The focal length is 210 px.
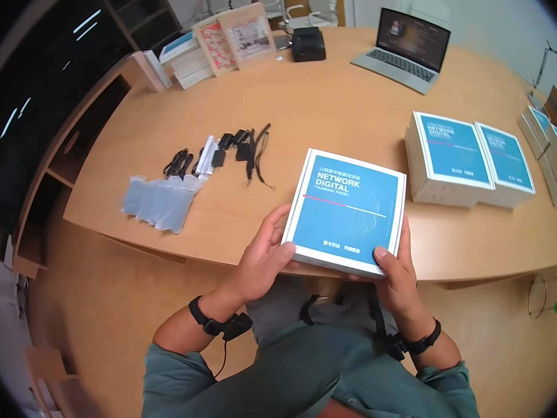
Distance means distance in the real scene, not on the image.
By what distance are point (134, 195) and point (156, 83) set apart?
0.766 metres

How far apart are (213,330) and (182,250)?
22.7 cm

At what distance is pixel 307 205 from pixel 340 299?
31.34 inches

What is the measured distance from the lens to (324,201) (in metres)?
0.318

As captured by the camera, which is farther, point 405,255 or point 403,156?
point 403,156

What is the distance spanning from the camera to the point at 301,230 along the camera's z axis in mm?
313

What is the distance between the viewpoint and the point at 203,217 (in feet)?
1.625

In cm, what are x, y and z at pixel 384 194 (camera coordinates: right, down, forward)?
(16.8, -2.4, 31.1)

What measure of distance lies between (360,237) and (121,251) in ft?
6.031

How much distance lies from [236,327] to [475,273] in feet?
1.850

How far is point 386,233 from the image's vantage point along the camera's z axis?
295mm

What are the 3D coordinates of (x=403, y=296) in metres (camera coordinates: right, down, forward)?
(0.180, 0.126, 0.252)

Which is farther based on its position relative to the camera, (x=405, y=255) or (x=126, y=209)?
(x=126, y=209)

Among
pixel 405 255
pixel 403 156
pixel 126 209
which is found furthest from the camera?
pixel 126 209

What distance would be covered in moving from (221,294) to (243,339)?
0.402 m

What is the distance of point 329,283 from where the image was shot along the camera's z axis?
1061mm

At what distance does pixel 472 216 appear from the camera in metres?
0.336

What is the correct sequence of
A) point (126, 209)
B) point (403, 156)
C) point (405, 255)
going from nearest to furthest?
1. point (405, 255)
2. point (403, 156)
3. point (126, 209)

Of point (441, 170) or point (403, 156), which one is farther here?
point (403, 156)

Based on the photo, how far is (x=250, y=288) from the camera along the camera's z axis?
29.4cm

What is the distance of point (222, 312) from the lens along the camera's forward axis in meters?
0.307

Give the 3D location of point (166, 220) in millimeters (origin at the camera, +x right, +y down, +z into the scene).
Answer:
(-270, 27, 465)

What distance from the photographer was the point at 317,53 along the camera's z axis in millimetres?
651
